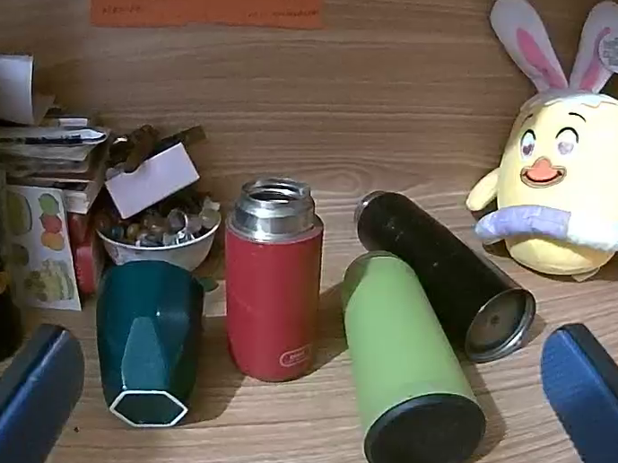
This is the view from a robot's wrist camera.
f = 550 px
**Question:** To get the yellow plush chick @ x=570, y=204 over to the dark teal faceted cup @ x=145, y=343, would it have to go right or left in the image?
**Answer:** Left

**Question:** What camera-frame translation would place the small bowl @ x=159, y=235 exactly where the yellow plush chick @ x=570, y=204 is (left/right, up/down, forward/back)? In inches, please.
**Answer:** Right: 13.8 inches, up: 0.9 inches and forward: 0.9 inches

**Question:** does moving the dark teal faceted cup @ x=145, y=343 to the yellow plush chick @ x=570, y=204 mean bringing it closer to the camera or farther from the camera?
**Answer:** Farther

